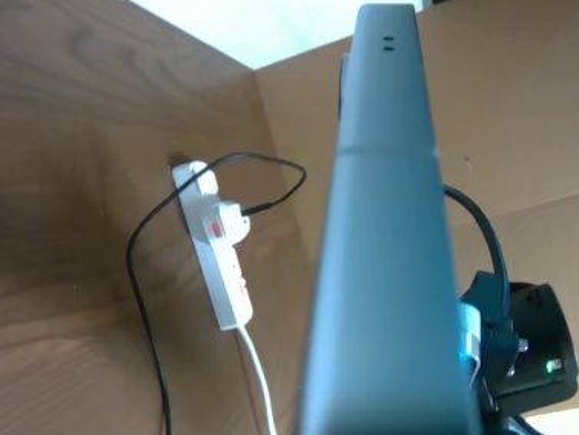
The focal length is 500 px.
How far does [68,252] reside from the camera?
43.9cm

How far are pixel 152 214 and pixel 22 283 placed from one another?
185mm

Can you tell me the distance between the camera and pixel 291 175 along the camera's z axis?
1.045 m

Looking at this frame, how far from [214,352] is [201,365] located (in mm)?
34

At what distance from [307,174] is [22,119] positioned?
652 millimetres

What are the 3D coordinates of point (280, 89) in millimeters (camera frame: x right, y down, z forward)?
(-14, -258, 1032)

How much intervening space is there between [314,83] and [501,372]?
0.827 metres

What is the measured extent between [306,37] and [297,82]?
105 millimetres

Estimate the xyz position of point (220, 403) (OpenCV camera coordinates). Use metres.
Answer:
(-0.077, 0.213, 0.589)

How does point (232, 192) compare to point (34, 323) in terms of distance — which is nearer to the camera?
point (34, 323)

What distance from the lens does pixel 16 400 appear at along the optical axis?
35.7 cm

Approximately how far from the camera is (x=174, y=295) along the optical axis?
56.2 centimetres

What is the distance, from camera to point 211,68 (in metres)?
0.848

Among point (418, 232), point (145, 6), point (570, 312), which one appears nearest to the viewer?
point (418, 232)

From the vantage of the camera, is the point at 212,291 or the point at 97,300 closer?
the point at 97,300

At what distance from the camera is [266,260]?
2.740ft

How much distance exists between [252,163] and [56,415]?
22.56 inches

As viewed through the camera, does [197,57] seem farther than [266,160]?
No

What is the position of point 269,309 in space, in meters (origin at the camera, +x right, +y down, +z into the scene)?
(-0.028, 0.144, 0.795)

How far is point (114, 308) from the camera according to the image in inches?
18.52

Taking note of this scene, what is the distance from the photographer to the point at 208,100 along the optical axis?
0.798 m

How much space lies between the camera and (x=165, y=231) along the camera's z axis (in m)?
0.581

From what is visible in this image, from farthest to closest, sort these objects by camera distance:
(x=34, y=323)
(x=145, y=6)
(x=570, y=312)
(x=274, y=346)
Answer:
(x=570, y=312) → (x=274, y=346) → (x=145, y=6) → (x=34, y=323)
